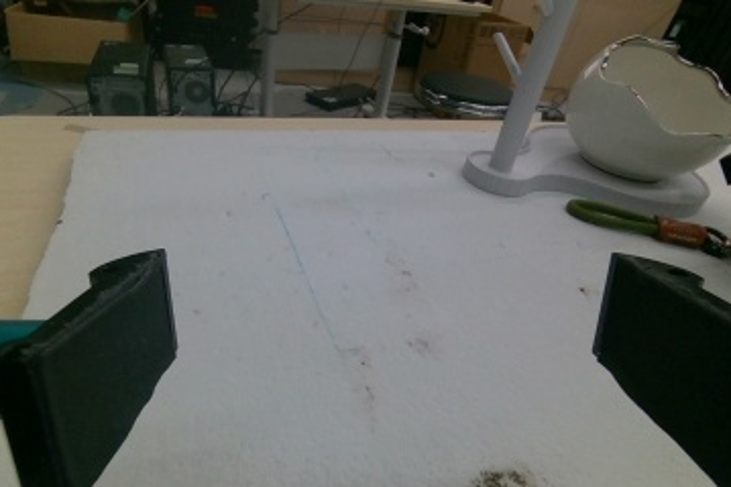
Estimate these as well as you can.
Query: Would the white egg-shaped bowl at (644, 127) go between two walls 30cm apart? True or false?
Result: True.
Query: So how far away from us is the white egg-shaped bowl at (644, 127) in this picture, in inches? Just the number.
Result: 14.0
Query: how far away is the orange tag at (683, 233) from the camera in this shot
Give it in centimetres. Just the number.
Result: 33.9
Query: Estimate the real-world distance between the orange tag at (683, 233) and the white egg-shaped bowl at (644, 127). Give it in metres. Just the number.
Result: 0.090
